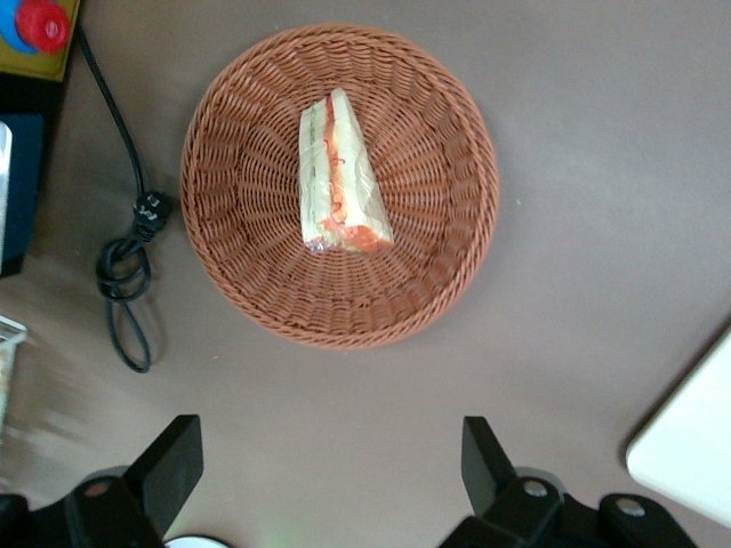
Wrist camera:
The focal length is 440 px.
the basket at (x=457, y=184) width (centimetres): 29.3
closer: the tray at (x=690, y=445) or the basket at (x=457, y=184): basket
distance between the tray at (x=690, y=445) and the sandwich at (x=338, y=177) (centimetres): 48.6
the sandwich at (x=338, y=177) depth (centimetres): 35.2
